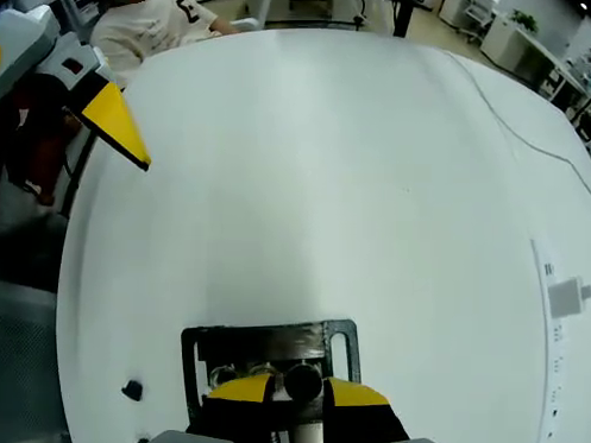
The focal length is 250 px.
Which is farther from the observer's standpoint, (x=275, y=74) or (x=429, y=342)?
(x=275, y=74)

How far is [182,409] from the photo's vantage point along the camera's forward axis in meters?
0.149

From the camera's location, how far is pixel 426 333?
0.579 ft

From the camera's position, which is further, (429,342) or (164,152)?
(164,152)

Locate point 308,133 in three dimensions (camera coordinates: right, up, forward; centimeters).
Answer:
(1.4, 9.4, 25.9)

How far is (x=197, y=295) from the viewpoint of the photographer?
0.190 metres

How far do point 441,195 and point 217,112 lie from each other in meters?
0.269

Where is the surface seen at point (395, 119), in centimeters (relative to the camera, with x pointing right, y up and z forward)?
(12.0, 12.8, 27.4)

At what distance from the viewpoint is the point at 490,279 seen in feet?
0.638

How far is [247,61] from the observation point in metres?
0.329

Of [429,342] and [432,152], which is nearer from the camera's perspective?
[429,342]

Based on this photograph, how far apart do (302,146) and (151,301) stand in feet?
0.674

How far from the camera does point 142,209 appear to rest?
0.735 feet

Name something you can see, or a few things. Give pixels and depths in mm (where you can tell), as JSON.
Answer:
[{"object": "dark rubber stopper", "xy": [303, 378], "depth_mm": 108}, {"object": "vise", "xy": [197, 353]}]

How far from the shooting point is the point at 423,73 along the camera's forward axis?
33.2cm

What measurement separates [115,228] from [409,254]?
28.8 centimetres

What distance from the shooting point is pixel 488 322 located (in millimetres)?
177

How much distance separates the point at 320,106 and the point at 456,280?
0.779 feet
